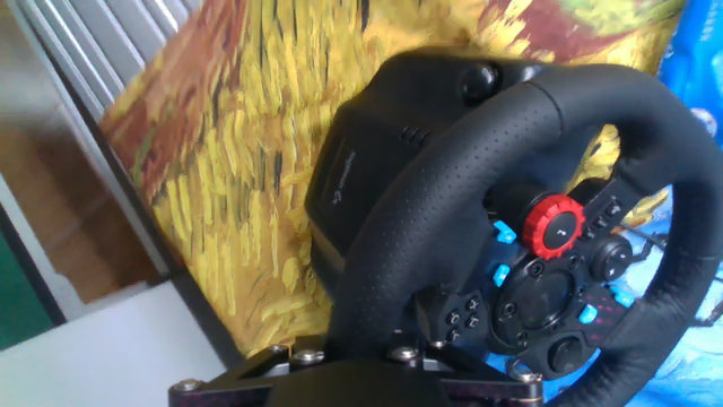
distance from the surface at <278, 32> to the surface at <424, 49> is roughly 6.8 inches
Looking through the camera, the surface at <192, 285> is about 27.9 inches away.
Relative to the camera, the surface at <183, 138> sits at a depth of 21.5 inches.
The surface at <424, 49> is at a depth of 15.2 inches.
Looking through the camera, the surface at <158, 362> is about 24.3 inches away.
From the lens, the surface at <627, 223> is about 16.5 inches away.
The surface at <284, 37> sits 19.4 inches from the camera.
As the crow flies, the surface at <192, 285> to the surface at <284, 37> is 15.2 inches.
